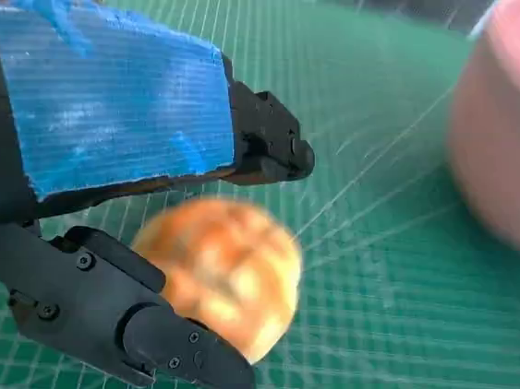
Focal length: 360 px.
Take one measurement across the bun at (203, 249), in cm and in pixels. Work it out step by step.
Actual size: about 6.7 cm
Opposite edges: (154, 215), (294, 311)
Size in pixels = sqrt((294 - 154)^2 + (311 - 215)^2) = 170 px
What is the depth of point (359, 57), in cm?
30.7
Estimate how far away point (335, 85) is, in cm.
27.9
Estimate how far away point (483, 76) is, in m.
0.186
